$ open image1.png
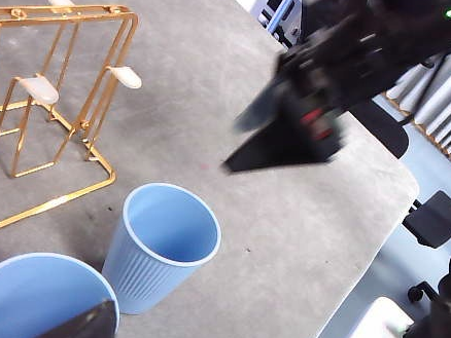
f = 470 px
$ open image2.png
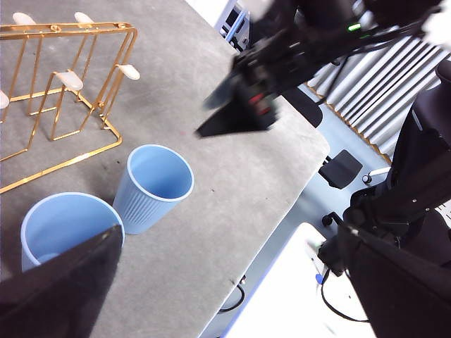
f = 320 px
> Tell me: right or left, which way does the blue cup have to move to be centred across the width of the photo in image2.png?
right
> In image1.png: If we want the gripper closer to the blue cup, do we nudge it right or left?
left
